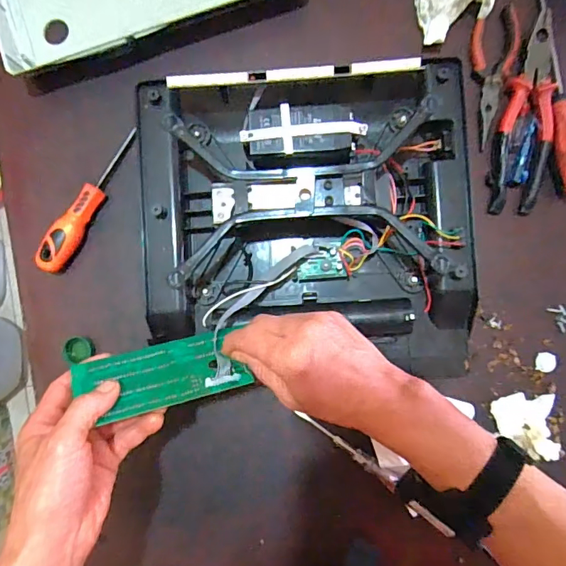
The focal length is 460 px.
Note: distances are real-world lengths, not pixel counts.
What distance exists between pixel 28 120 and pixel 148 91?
161mm

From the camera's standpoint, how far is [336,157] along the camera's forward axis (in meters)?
0.485

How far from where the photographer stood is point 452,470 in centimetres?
31.8

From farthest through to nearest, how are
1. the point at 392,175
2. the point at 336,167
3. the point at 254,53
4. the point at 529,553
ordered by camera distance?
the point at 254,53
the point at 392,175
the point at 336,167
the point at 529,553

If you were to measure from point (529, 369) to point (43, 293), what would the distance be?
0.543 metres

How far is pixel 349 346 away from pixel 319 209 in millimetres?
145

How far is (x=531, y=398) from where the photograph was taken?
0.496 m

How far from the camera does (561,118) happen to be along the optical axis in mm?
492

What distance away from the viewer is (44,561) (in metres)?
0.307

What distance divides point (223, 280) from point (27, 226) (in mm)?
240

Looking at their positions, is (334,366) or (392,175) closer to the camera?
(334,366)

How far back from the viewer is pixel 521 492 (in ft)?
0.995

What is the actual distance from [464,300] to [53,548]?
1.334 ft

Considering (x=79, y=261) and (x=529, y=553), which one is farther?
(x=79, y=261)

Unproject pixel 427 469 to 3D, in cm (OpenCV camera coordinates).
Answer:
(10.2, 13.2, 32.8)

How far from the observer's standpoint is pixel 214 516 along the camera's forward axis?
51.4 cm

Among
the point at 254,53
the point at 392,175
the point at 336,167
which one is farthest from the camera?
the point at 254,53

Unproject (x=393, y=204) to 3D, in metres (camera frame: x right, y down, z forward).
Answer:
(0.113, -0.080, 0.472)

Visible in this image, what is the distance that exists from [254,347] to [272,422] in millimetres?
185

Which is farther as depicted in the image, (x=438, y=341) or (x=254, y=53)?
(x=254, y=53)

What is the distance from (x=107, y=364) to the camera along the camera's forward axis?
398 millimetres

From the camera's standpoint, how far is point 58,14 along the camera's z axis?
1.795 ft

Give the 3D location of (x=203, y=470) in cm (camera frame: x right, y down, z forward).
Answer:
(-8.8, 20.9, 51.6)
